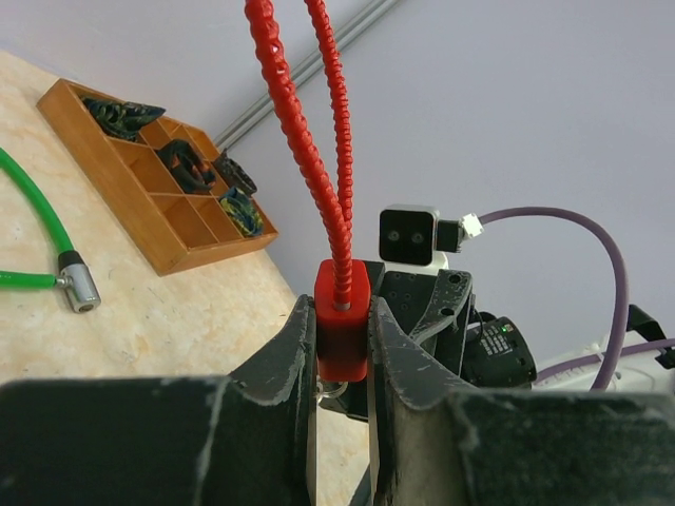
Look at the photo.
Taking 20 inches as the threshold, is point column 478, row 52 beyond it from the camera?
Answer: yes
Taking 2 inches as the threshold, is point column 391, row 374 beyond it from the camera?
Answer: yes
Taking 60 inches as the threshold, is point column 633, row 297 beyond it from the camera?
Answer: no
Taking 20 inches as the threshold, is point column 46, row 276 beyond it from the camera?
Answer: no
